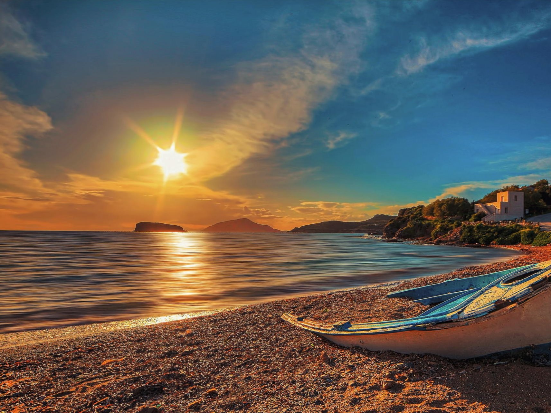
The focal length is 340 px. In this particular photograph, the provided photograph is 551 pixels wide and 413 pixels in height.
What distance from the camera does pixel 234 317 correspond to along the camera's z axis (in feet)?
31.6

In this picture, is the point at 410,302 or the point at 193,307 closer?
the point at 410,302

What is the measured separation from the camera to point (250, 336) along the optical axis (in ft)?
24.7

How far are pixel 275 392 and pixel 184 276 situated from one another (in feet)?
61.7

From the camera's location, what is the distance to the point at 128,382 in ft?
17.5

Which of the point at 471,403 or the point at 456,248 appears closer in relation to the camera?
the point at 471,403

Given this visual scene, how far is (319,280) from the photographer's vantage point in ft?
62.3

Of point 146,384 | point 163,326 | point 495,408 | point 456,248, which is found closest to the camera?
point 495,408

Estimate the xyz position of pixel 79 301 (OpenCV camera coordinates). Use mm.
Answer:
(-7657, 3726, 13750)

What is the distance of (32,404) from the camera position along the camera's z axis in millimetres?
4946

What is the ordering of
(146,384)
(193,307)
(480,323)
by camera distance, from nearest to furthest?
(480,323), (146,384), (193,307)

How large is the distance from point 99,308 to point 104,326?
121 inches

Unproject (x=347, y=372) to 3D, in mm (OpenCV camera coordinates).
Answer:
(1080, 2479, 5005)

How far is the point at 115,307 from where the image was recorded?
12.5 metres

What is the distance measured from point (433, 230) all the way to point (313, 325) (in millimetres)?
66687

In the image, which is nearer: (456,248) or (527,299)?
(527,299)

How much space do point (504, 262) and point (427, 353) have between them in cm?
2181

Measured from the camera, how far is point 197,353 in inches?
260

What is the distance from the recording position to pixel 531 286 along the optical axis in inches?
168

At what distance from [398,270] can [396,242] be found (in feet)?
160

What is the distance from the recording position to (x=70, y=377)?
5.78m

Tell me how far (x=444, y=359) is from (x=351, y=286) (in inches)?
456

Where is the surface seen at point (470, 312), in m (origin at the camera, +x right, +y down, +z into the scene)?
(2.69, 1.47, 4.54)
